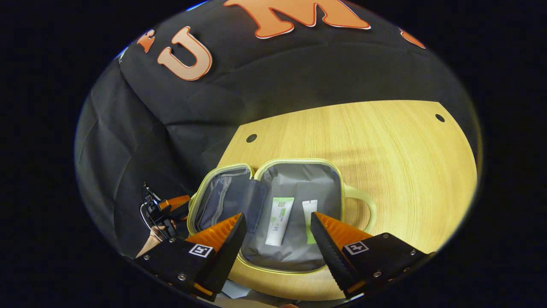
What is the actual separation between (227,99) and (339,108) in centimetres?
49.5

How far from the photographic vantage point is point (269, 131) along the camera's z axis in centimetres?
58.0

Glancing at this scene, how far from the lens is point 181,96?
506mm

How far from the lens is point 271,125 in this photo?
61.0 centimetres

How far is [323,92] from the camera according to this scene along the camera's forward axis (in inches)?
18.22

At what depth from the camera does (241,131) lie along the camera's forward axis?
0.687 m

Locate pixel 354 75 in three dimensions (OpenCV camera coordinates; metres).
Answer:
(0.294, -0.340, 0.346)

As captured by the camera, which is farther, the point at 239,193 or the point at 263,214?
the point at 239,193

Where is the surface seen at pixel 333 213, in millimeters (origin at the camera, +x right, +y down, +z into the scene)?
(126, 134, 251)

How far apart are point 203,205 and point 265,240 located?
23.3cm

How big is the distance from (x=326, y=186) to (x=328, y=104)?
1.359 feet

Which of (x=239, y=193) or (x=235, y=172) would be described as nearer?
(x=239, y=193)

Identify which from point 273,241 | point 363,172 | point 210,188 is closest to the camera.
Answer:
point 273,241

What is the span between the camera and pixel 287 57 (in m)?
0.336

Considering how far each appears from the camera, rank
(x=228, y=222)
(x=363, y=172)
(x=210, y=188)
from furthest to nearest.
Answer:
(x=210, y=188)
(x=363, y=172)
(x=228, y=222)

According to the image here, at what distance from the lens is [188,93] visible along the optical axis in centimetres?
50.2

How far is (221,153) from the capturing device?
0.826m

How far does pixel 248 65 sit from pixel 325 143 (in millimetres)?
418

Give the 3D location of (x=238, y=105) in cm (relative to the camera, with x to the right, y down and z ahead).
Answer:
(-16.7, -27.8, 58.4)

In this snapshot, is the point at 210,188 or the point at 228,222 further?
the point at 210,188

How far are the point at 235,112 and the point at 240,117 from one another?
0.046m

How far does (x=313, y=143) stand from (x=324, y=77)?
286mm

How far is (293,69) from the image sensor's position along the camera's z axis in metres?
0.382
